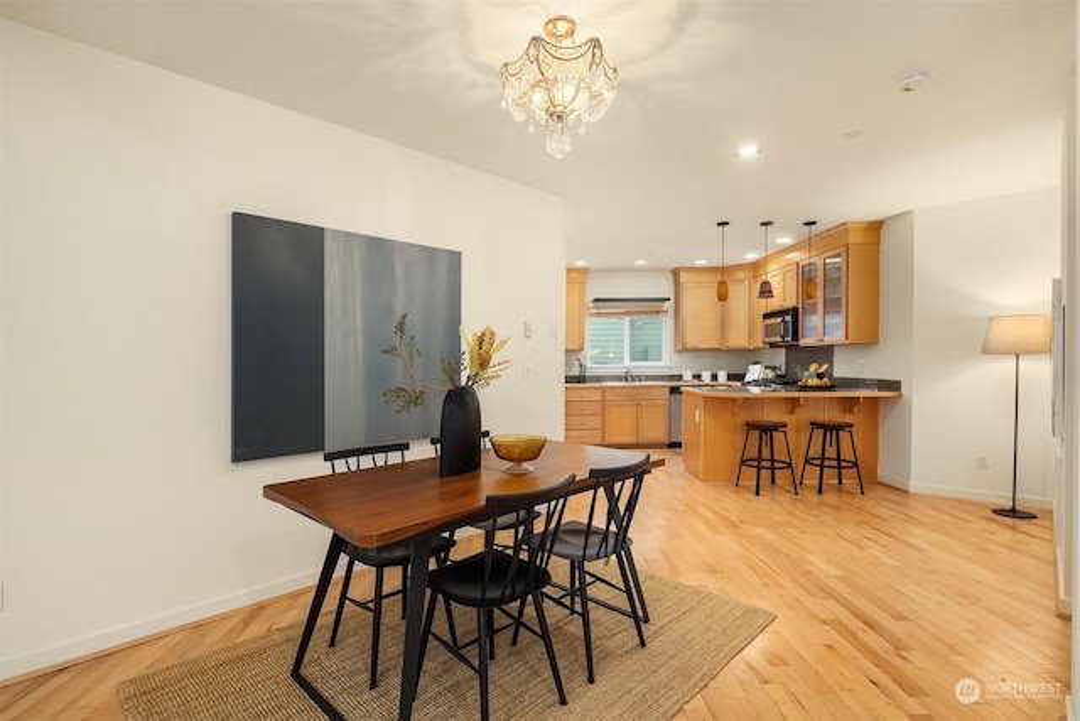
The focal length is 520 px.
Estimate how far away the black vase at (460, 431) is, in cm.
207.6
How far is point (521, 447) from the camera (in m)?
2.094
